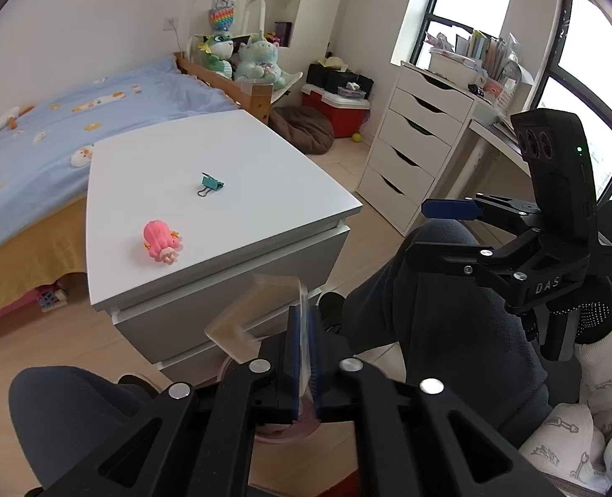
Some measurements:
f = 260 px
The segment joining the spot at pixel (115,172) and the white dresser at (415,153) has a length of 990 mm.
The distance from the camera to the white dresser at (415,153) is 916 mm.
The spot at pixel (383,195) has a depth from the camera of 1141 mm.
